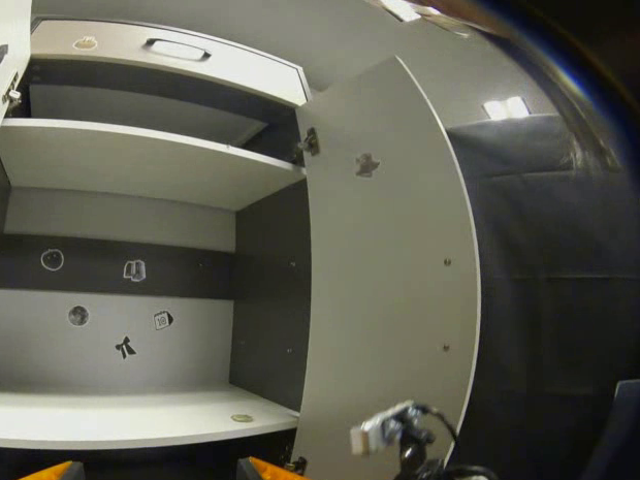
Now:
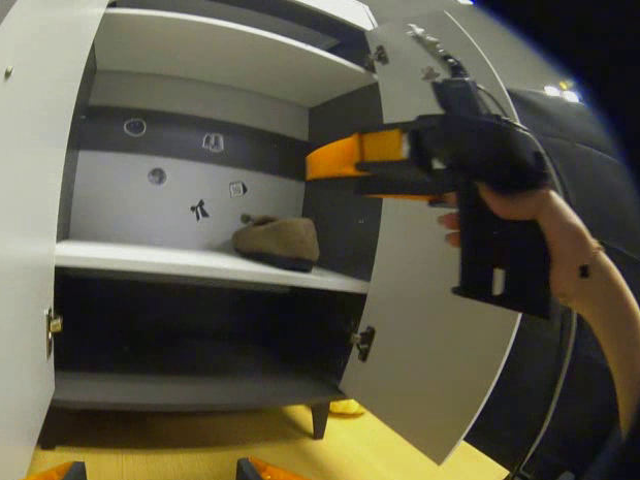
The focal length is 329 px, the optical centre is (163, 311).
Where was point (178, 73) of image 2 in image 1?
[94, 192]
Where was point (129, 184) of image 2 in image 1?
[51, 326]
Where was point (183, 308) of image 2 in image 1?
hidden
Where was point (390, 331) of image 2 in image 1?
[326, 466]
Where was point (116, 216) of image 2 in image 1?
[40, 363]
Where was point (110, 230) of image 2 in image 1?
[35, 379]
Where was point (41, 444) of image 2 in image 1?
out of view
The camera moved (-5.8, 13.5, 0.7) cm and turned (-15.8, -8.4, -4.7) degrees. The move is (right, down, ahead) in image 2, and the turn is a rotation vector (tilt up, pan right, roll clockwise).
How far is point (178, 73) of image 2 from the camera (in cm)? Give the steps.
Same point in image 1: (94, 192)
Lens distortion: too large to triangulate
Estimated depth ≈ 54.9 cm
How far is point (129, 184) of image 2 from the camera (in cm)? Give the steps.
Same point in image 1: (51, 326)
Lens distortion: too large to triangulate
Estimated depth ≈ 64.6 cm
